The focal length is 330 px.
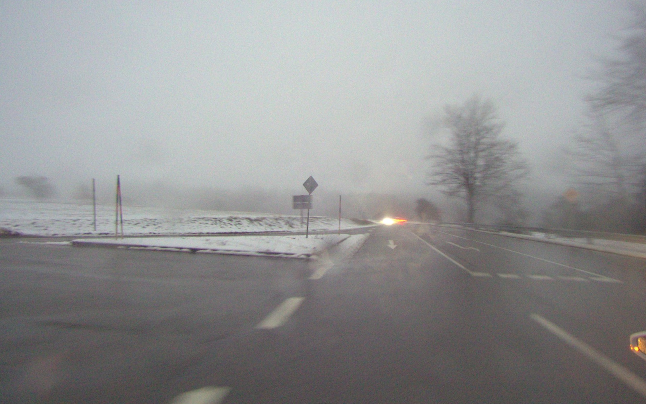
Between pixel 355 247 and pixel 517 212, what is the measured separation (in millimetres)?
16717

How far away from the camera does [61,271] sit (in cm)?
723

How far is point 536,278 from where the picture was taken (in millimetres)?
7744

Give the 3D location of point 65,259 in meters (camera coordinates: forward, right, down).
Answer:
(8.66, -6.78, 1.37)

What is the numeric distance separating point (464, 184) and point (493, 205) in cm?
456

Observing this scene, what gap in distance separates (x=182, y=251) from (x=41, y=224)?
14318mm

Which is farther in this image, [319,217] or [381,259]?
[319,217]

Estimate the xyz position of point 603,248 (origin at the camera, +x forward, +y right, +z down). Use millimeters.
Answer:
(13801, 11569, 1777)

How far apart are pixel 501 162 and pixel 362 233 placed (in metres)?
24.9

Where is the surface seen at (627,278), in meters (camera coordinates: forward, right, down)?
(7.47, 6.82, 1.62)

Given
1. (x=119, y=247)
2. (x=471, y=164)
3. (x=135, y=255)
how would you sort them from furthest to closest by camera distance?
(x=471, y=164)
(x=119, y=247)
(x=135, y=255)

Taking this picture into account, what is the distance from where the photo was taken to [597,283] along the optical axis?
6853mm

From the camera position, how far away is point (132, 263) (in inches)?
327

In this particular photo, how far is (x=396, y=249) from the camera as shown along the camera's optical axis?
12724 millimetres

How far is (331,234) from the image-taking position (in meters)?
17.4

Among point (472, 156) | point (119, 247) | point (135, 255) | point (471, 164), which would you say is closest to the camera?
point (135, 255)

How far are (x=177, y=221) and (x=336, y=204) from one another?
37.9 feet

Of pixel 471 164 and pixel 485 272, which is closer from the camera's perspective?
pixel 485 272

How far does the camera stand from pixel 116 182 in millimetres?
12263

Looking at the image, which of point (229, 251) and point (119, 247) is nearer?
point (229, 251)

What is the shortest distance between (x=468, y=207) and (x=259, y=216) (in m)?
26.9

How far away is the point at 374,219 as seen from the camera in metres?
60.5

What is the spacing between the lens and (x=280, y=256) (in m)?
10.3
